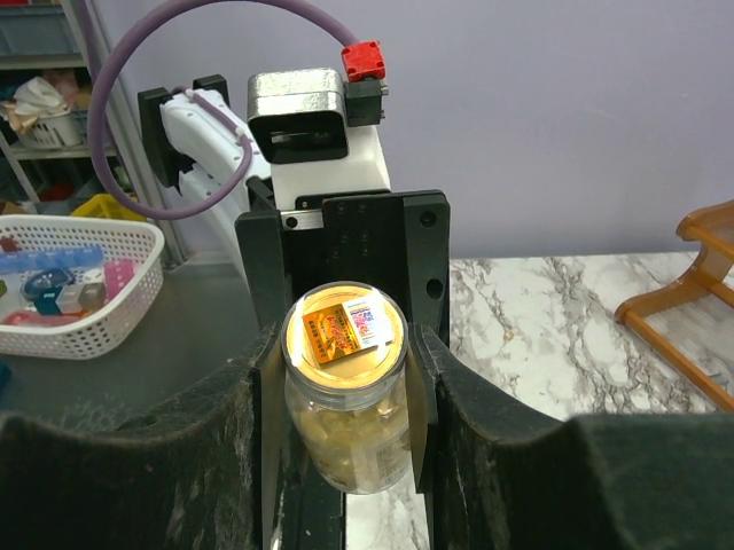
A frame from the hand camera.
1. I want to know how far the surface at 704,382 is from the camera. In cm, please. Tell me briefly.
Along the camera's viewing axis, the surface at 704,382 is 53.2 cm out.
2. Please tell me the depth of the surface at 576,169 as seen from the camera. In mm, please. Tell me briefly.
Looking through the camera, the surface at 576,169 is about 711 mm away.
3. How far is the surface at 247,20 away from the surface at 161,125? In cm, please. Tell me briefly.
The surface at 161,125 lies at a distance from the surface at 247,20 of about 20.9 cm.
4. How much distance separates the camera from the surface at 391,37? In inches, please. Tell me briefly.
Measured from the camera, the surface at 391,37 is 23.1 in away.
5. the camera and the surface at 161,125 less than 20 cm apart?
no
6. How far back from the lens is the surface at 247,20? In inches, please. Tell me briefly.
In camera coordinates, the surface at 247,20 has a depth of 22.6 in.
